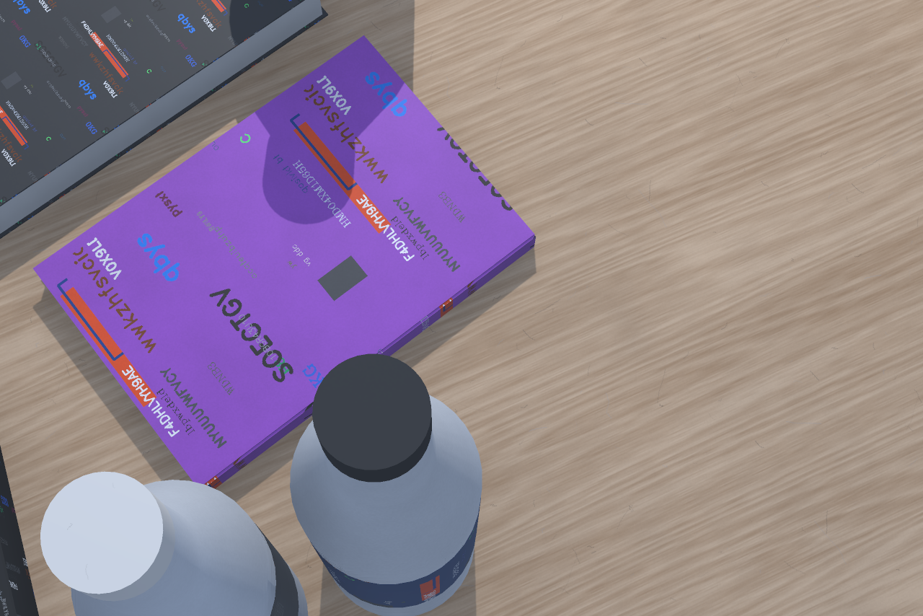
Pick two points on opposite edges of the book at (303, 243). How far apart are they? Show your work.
True span: about 17.1 cm
Endpoints: (119, 382), (448, 134)
Apparent span = sqrt((448 - 119)^2 + (382 - 134)^2) = 412 px
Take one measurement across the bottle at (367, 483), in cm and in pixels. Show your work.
True span: about 5.9 cm
Endpoints: (291, 473), (480, 498)
Apparent span = sqrt((480 - 291)^2 + (498 - 473)^2) = 191 px
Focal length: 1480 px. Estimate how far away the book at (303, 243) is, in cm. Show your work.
Distance from the camera = focal length * true span / apparent span = 1480 * 17.1 / 412 = 61.4 cm
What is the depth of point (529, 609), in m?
0.59
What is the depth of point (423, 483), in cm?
41.7
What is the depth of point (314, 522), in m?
0.45
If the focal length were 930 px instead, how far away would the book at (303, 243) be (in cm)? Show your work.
Distance from the camera = focal length * true span / apparent span = 930 * 17.1 / 412 = 38.6 cm
